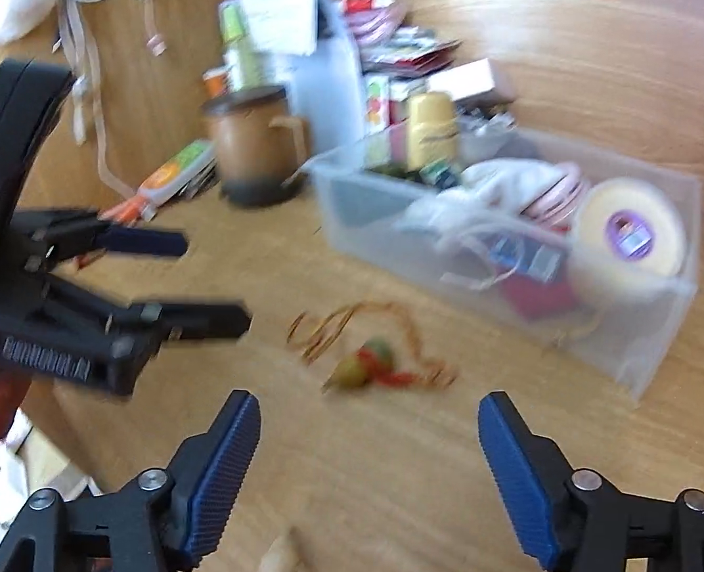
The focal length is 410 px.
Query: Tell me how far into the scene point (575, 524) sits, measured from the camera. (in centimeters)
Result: 5.9cm
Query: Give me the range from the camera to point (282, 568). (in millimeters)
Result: 128mm
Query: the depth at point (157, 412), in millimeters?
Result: 213mm
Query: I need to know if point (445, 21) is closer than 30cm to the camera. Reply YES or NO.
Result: NO
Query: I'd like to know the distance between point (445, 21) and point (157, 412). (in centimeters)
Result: 48.7cm
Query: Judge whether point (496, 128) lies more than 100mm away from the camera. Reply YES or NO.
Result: YES
